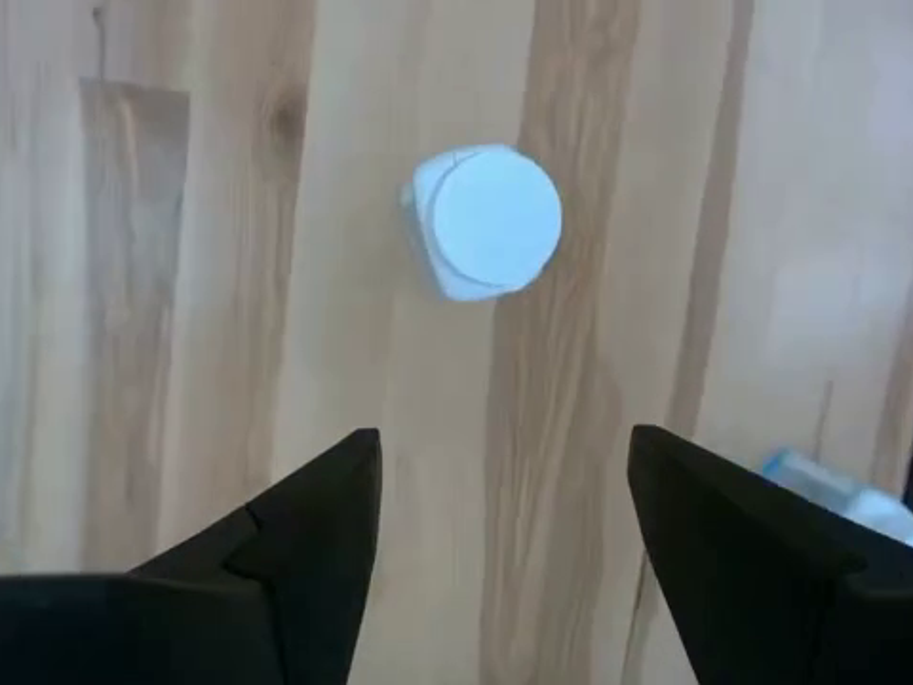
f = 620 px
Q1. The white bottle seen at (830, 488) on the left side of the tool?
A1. no

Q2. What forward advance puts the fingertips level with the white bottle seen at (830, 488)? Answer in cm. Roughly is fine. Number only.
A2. 13

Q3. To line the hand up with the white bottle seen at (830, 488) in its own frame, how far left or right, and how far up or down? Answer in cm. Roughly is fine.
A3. right: 16; down: 9

